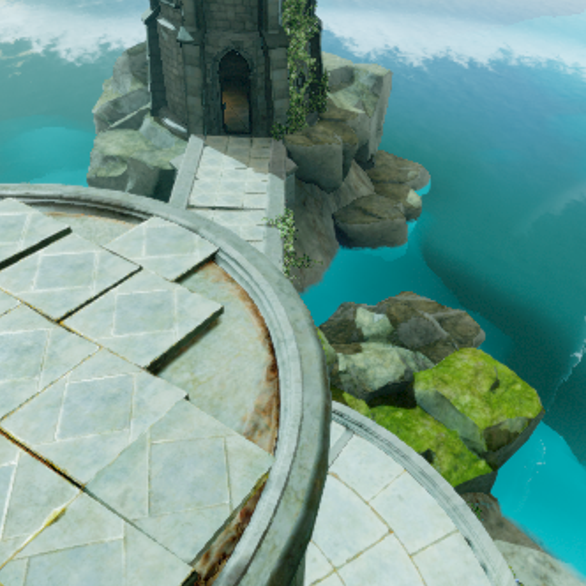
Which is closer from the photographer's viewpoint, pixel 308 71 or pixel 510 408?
pixel 510 408

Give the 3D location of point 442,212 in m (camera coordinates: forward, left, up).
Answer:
(40.68, -11.11, 5.88)

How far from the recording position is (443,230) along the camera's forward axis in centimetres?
3845

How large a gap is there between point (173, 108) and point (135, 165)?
3.81 meters

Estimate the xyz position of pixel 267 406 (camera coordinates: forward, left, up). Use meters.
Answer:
(4.22, 0.17, -0.85)

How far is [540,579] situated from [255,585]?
14.9 m

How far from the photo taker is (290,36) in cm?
2453

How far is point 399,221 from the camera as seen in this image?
1083 inches

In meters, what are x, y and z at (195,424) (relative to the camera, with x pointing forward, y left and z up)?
(4.01, 0.66, -0.92)

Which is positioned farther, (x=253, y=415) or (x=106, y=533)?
(x=253, y=415)

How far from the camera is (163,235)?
5.83 m

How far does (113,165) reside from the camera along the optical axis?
26.9 metres

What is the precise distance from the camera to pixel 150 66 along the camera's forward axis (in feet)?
87.5

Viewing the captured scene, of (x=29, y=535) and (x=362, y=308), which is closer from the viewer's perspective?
(x=29, y=535)

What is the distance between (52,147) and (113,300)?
4150 centimetres

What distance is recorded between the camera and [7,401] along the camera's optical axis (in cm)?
419

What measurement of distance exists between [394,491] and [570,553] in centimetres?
824

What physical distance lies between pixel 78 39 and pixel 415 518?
270 feet

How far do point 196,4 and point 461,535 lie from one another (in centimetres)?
2128

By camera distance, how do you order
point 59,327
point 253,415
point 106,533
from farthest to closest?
point 59,327 > point 253,415 > point 106,533

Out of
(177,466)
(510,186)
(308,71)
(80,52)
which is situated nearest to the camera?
(177,466)

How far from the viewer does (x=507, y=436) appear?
16.3 meters

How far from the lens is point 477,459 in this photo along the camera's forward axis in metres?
16.2
